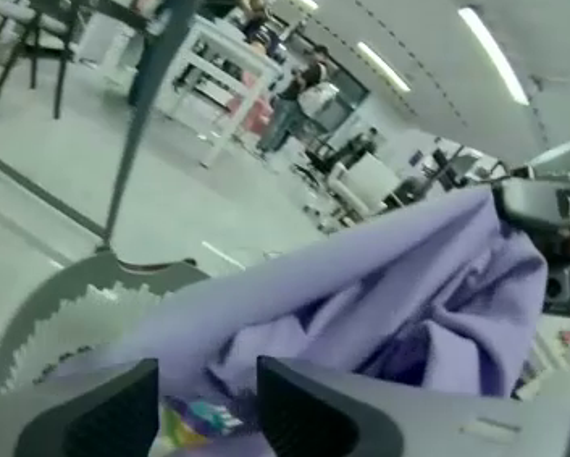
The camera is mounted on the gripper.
- measured depth of the surface at (239, 54): 1.2 m
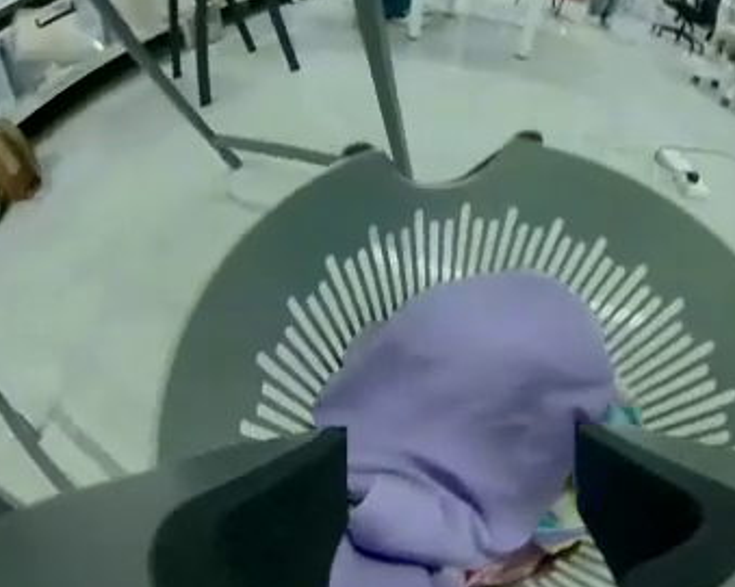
- measured depth of the basket at pixel (230, 345): 0.2 m
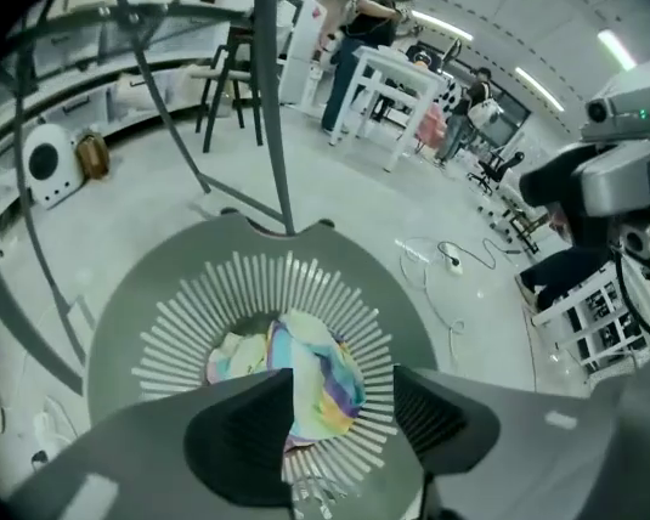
- measured depth of the surface at (504, 290): 0.8 m
